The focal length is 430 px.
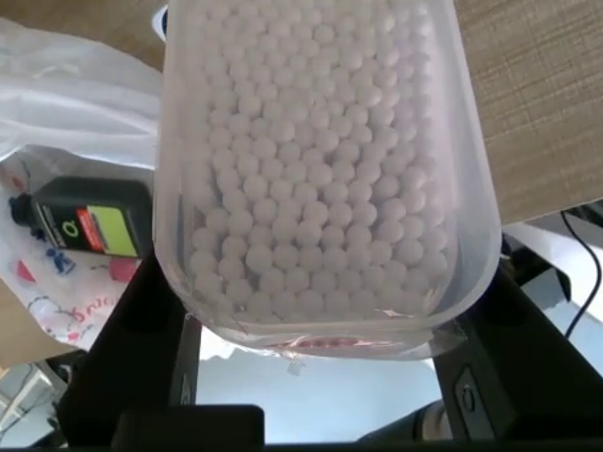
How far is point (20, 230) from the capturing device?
410mm

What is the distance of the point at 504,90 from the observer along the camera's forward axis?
270 mm

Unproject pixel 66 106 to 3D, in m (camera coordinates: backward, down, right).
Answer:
(-0.284, -0.083, -0.162)

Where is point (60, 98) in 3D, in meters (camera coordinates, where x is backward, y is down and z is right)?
(-0.282, -0.088, -0.166)

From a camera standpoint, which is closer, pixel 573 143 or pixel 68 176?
pixel 573 143

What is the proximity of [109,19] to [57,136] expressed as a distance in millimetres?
100

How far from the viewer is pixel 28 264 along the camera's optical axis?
409 millimetres

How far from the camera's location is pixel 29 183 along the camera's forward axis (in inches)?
15.73

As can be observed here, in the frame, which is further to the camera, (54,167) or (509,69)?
(54,167)

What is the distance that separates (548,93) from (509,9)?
5.5 centimetres

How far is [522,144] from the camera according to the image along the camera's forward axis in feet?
0.94

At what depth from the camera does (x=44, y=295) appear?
0.41 meters

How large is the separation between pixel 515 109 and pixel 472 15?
63 mm

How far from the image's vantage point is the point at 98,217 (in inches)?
14.55

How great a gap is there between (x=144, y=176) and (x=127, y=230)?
5.1cm

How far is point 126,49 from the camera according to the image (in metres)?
0.31

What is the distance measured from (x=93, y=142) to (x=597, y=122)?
311 millimetres

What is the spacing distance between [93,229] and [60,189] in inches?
1.90

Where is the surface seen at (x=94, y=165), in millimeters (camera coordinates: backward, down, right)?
(-378, -55, -189)

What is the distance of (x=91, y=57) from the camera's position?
0.976ft
